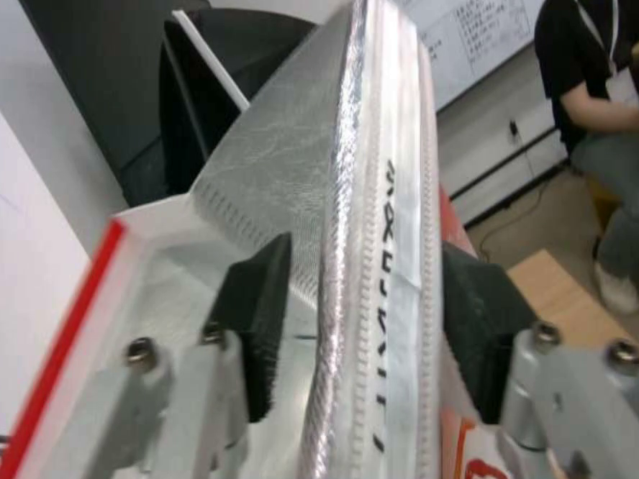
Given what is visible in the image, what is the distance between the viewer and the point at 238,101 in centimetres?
113.4

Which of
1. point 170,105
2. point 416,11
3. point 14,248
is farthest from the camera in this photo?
point 416,11

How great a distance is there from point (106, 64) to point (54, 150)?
20.4 cm

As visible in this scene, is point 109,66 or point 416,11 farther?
point 416,11

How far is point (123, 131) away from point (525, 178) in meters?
2.65

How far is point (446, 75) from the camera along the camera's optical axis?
225.3 cm

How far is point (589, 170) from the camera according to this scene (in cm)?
134.3

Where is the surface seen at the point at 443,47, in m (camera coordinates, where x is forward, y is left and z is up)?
(2.213, -0.796, 0.922)

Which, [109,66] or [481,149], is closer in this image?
[109,66]

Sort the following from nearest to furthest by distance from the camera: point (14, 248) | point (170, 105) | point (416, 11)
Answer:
point (14, 248), point (170, 105), point (416, 11)

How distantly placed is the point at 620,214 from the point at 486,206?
138.3 cm

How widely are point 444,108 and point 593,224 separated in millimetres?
1003

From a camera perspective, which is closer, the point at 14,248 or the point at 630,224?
the point at 14,248

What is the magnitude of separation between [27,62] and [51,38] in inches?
6.27

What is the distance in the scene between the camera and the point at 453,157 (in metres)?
2.62

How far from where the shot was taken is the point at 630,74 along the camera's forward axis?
125.8cm

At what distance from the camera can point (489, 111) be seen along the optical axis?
8.237 feet

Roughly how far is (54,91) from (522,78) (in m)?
2.67

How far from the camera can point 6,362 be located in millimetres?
915

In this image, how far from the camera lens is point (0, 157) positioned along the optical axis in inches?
31.53

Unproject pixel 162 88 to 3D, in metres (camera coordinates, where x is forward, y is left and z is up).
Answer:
(1.057, 0.466, 0.337)

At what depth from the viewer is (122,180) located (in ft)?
2.72

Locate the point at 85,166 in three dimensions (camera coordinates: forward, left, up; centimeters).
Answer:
(92.3, 60.6, 14.2)
